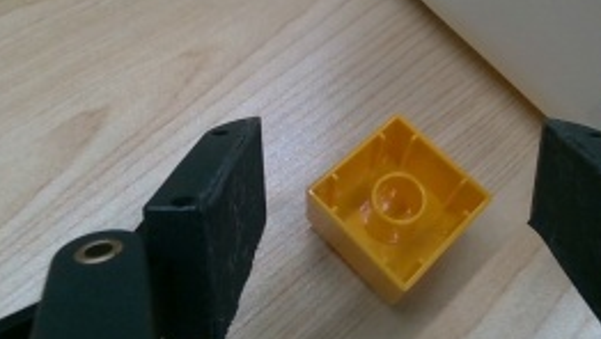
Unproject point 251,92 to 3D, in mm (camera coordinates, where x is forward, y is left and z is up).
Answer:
(153, 15, 24)

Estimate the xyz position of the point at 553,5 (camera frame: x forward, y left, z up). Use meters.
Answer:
(0.109, -0.060, 0.039)

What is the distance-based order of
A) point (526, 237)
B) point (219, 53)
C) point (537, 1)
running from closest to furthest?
point (537, 1) < point (526, 237) < point (219, 53)

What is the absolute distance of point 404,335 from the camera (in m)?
0.124

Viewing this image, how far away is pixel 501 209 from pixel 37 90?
0.139m

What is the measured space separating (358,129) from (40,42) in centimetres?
10.3

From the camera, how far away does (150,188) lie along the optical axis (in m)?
0.140

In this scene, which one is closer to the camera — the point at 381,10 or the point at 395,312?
the point at 395,312

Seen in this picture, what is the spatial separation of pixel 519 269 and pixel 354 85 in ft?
0.234

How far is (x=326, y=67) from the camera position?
0.514ft

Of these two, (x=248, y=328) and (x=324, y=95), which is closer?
(x=248, y=328)

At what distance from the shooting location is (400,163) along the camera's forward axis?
125mm

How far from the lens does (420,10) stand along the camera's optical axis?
167mm

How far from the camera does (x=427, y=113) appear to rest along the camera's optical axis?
0.492 ft

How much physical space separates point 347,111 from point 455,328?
68mm

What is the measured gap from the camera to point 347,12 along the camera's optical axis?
6.53 inches

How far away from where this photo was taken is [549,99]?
0.131 m

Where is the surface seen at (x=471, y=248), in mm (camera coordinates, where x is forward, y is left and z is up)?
(133, -46, -21)

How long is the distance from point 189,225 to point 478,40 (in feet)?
0.357

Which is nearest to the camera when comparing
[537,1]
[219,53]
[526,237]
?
[537,1]

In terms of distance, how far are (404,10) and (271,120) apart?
6.3 cm

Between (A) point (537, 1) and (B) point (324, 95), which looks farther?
(B) point (324, 95)

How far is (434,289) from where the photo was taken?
0.128m
